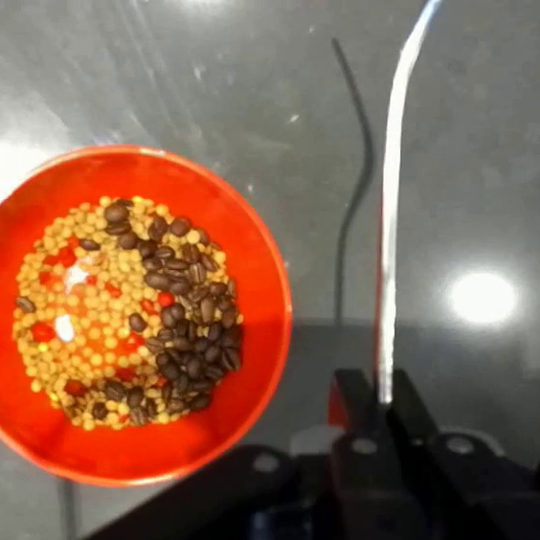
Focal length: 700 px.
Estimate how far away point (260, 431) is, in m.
0.349
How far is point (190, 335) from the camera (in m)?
0.327
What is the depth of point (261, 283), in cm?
31.2
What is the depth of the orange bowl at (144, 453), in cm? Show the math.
Physical size ≈ 14.0 cm
Edges: (0, 436), (245, 200)
Size in the image = sqrt((245 - 0)^2 + (436 - 200)^2) = 340 px
Distance = focal length * physical size / size in the image = 700 * 14.0 / 340 = 28.8 cm
